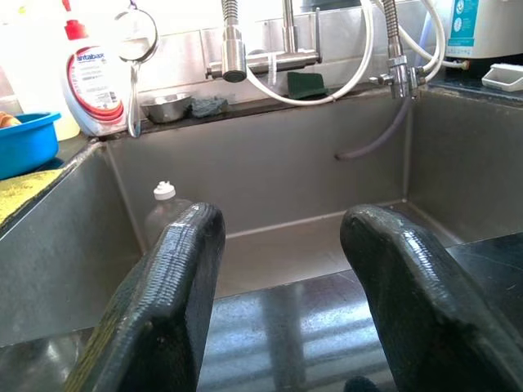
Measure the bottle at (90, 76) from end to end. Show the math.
Actual span ≈ 14.3 cm
Edge pixels: (87, 32), (96, 135)
Span in pixels = sqrt((96 - 87)^2 + (135 - 32)^2) = 103 px
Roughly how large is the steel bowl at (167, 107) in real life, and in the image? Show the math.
Actual span ≈ 7.0 cm
Edge pixels: (144, 111), (189, 105)
Span in pixels = sqrt((189 - 144)^2 + (111 - 105)^2) = 45 px
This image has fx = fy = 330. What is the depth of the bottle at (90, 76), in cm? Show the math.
Depth = focal length * actual span / span in pixels = 330 * 14.3 / 103 = 45.8 cm
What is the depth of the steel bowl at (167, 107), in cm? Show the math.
Depth = focal length * actual span / span in pixels = 330 * 7.0 / 45 = 51.3 cm
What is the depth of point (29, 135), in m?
0.361
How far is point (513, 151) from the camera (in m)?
0.384
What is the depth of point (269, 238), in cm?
59.3
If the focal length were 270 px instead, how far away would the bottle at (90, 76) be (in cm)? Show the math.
Depth = focal length * actual span / span in pixels = 270 * 14.3 / 103 = 37.5 cm
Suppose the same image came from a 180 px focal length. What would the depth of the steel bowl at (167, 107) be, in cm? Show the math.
Depth = focal length * actual span / span in pixels = 180 * 7.0 / 45 = 28.0 cm
